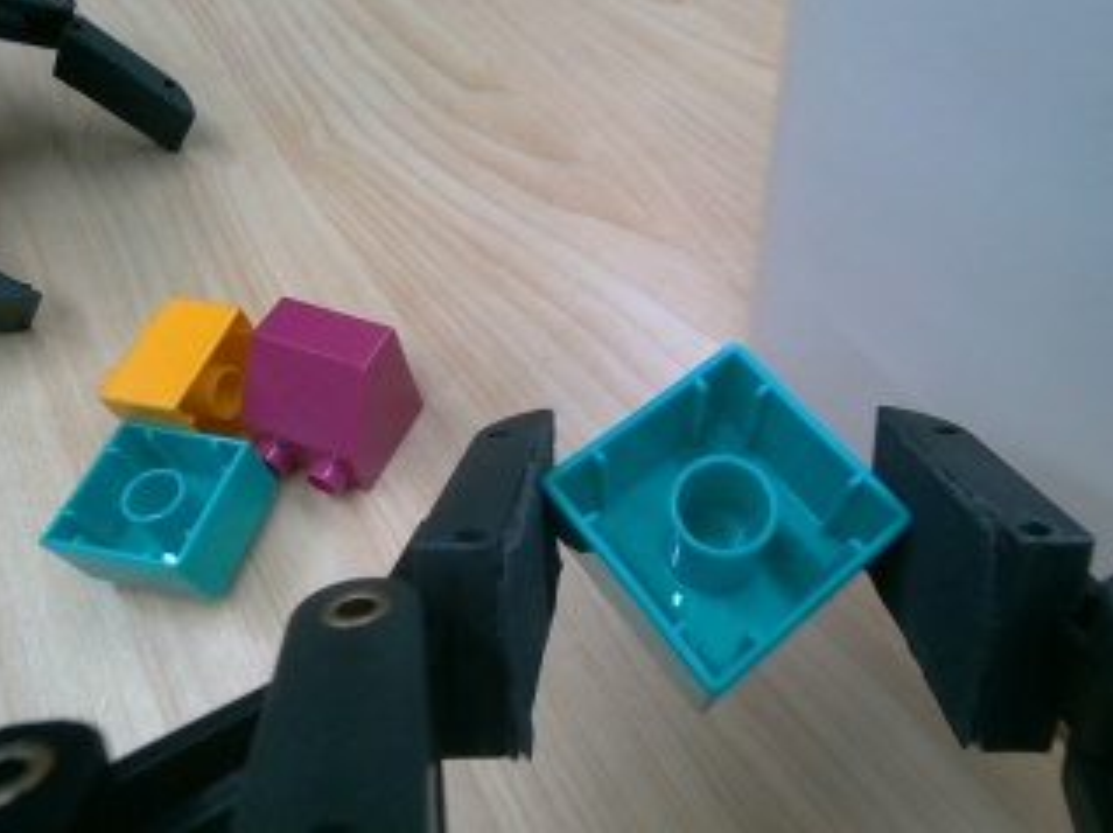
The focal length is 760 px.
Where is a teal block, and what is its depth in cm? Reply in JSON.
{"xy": [152, 526], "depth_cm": 16.1}
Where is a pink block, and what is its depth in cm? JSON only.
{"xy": [334, 404], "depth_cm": 17.4}
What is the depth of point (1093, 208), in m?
0.09
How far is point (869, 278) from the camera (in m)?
0.14
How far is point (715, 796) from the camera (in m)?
0.15
